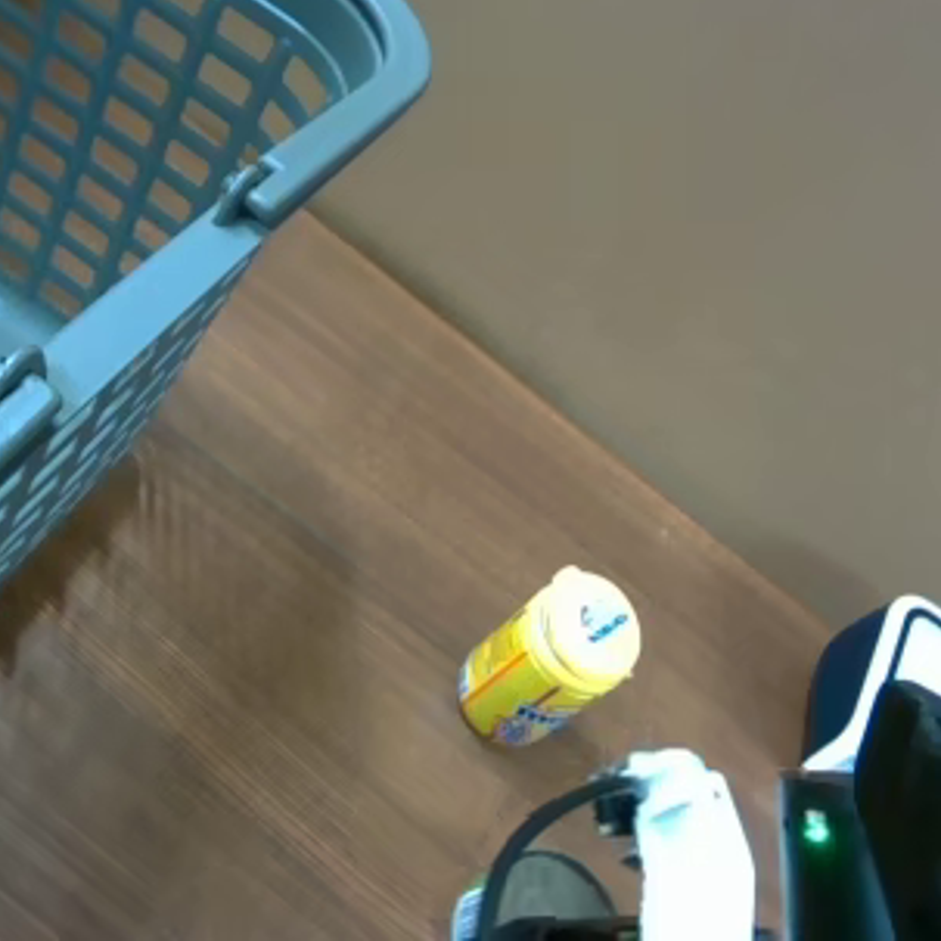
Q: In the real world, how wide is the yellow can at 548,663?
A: About 5.3 centimeters.
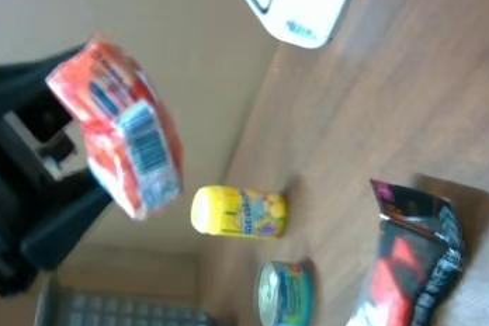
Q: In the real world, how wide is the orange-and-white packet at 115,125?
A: About 3.3 centimeters.
